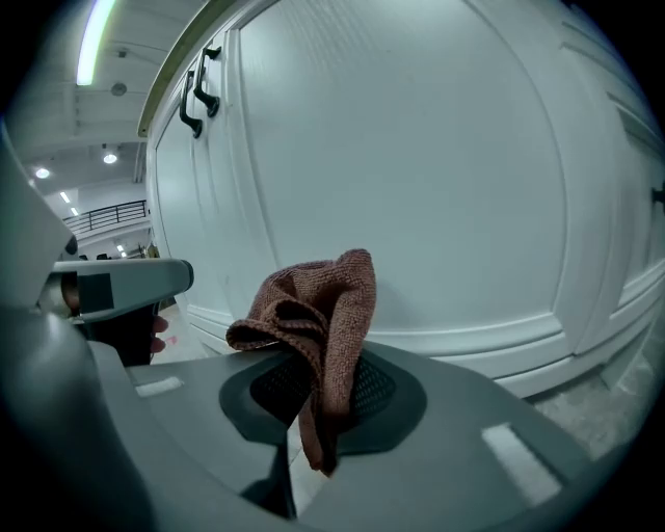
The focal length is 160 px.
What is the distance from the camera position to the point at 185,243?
0.21 metres

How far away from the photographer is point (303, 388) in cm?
8.8

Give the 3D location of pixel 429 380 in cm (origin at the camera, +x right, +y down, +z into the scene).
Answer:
(4.0, 4.8, 4.9)

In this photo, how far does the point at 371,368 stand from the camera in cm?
7.0

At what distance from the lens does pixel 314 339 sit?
0.09 meters

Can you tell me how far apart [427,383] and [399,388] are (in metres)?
0.01

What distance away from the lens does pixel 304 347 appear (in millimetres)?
82

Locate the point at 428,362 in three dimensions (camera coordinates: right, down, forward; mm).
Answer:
(46, 48, 61)

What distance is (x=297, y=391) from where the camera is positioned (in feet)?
0.27

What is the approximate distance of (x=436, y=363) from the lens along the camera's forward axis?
0.06 metres

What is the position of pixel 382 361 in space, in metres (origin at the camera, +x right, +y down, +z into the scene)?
(0.025, 0.049, 0.069)

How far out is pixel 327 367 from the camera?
0.264ft

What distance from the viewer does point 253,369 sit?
6.2 cm
